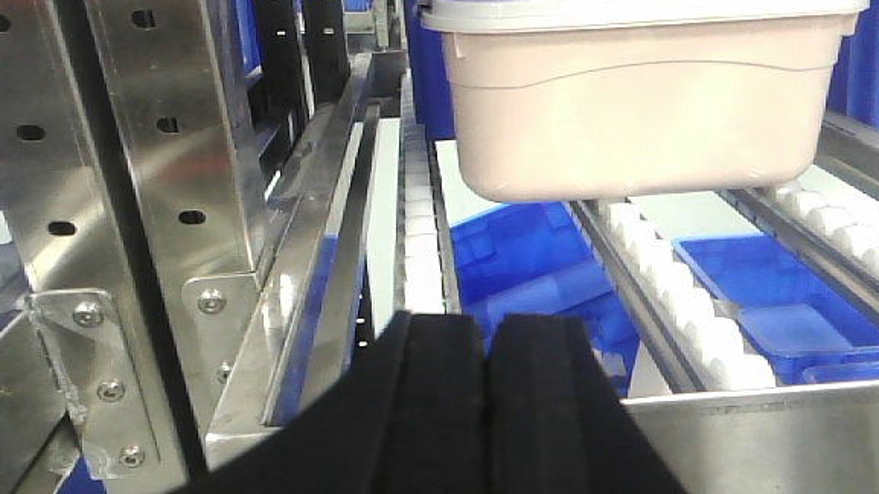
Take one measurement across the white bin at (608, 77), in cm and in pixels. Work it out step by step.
Real size ≈ 27.9 cm
Edges: (450, 90), (835, 60)
Size in the image = √((835 − 450)² + (90 − 60)²) = 386 px
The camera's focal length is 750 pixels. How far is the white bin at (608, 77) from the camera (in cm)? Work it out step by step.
Depth = focal length × real size ÷ size in the image = 750 × 27.9 ÷ 386 = 54.2 cm
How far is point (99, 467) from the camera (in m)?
0.42
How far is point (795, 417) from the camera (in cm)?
30.2
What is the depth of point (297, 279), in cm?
38.9
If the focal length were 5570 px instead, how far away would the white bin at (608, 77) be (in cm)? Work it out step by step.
Depth = focal length × real size ÷ size in the image = 5570 × 27.9 ÷ 386 = 402.6 cm
